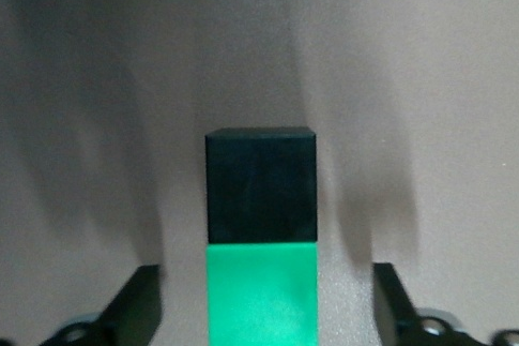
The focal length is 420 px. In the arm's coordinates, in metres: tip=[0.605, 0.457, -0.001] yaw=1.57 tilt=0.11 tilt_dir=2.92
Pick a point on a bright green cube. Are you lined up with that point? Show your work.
Bright green cube: pixel (261, 284)
Where the gripper would land: (266, 275)
Error right in the image ≈ 0.000 m
Error up in the image ≈ 0.012 m, ignoring height (the point only appears below the landing spot because of the viewpoint)
Image right, in the arm's axes = (cos(yaw), sin(yaw)) = (cos(1.57), sin(1.57)) = (0.001, 1.000)
Image up, in the arm's axes = (-sin(yaw), cos(yaw)) = (-1.000, 0.001)
Move = error right × image right + error up × image up = 0.000 × (0.001, 1.000) + 0.012 × (-1.000, 0.001) = (-0.012, 0.000) m
Goal = tip + move = (0.605, 0.457) + (-0.012, 0.000) = (0.593, 0.457) m
Distance to move = √((-0.012)² + 0.000²) = 0.012 m
Lined up (within 0.02 m)? 0.012 < 0.02, so yes
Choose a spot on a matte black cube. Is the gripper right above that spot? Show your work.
Matte black cube: pixel (261, 171)
Where the gripper would land: (266, 275)
Error right in the image ≈ 0.000 m
Error up in the image ≈ 0.046 m
Image right, in the arm's axes = (cos(yaw), sin(yaw)) = (cos(1.57), sin(1.57)) = (0.001, 1.000)
Image up, in the arm's axes = (-sin(yaw), cos(yaw)) = (-1.000, 0.001)
Move = error right × image right + error up × image up = 0.000 × (0.001, 1.000) + 0.046 × (-1.000, 0.001) = (-0.046, 0.000) m
Goal = tip + move = (0.605, 0.457) + (-0.046, 0.000) = (0.559, 0.457) m
Distance to move = √((-0.046)² + 0.000²) = 0.046 m
Lined up (within 0.02 m)? 0.046 ≥ 0.02, so no
